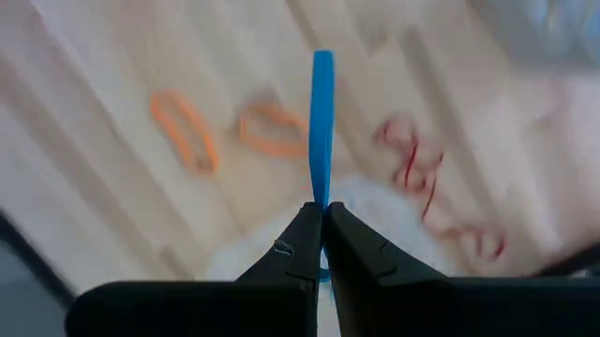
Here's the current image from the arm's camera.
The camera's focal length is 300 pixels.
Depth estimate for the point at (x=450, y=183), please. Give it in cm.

28.8 cm.

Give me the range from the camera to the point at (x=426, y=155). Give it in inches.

11.1 in.

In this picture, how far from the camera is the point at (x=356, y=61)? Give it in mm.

261 mm.

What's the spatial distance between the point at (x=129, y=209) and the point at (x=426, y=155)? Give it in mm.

283 mm.

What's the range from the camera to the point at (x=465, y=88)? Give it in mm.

268 mm.

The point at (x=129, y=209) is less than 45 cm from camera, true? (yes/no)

Yes.

